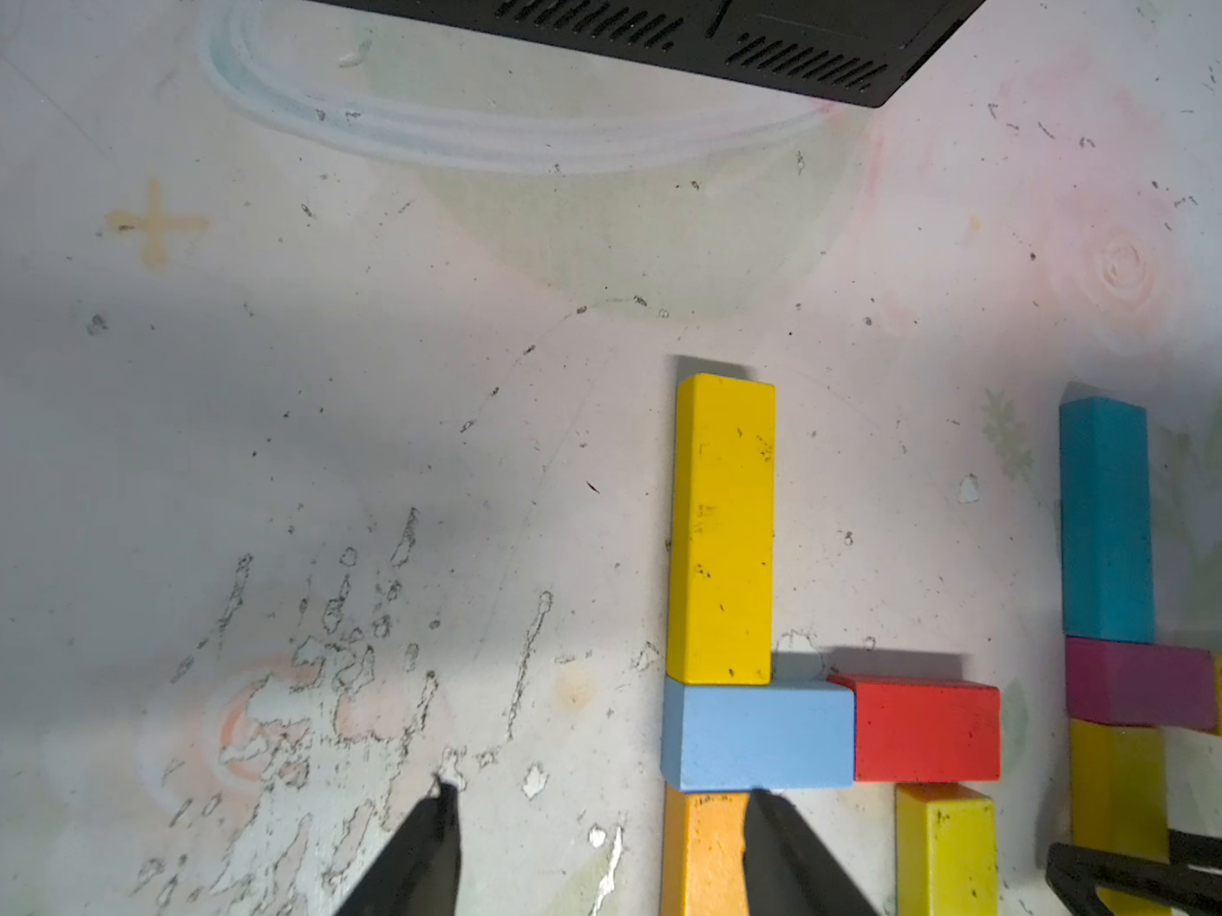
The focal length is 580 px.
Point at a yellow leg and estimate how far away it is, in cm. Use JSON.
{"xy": [943, 861], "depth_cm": 19.1}
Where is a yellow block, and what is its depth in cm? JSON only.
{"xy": [722, 530], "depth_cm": 18.2}
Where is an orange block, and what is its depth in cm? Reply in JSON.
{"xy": [700, 872], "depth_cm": 16.9}
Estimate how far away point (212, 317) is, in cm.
16.2
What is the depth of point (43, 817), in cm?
14.1
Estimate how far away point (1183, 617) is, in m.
0.255
